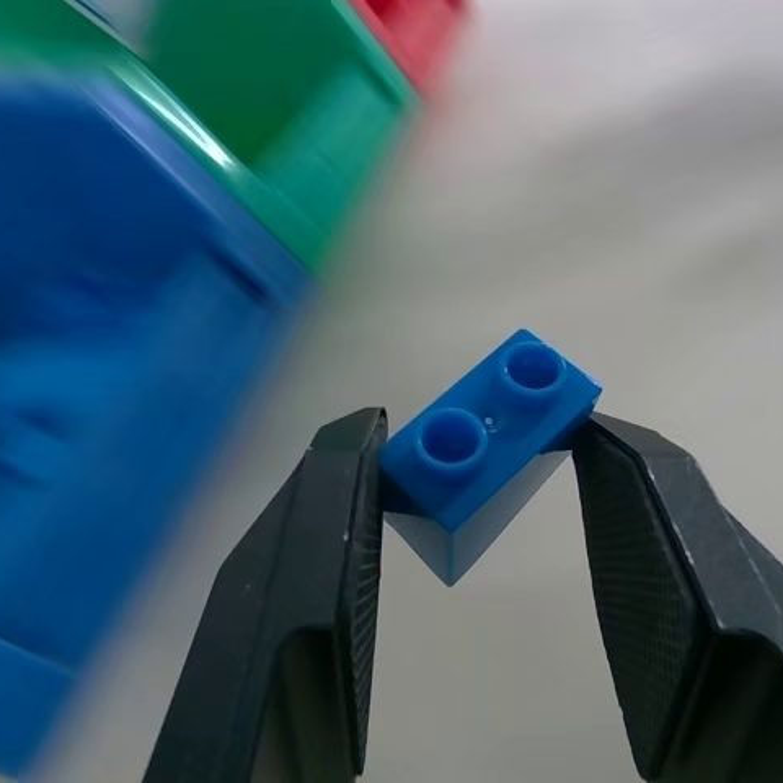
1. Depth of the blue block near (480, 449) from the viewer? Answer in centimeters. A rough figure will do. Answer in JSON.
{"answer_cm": 9}
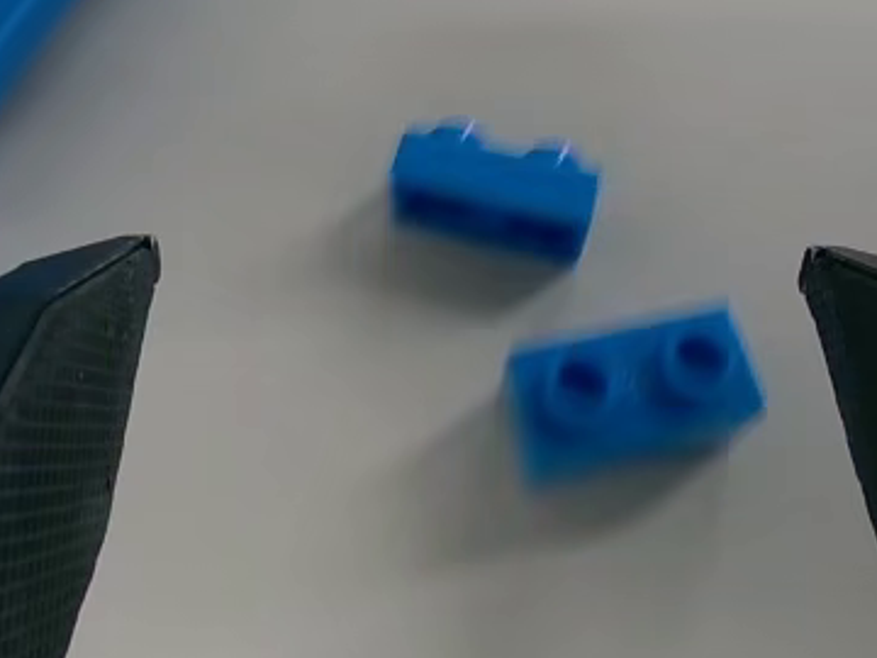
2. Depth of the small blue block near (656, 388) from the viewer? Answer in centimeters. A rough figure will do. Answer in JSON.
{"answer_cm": 13}
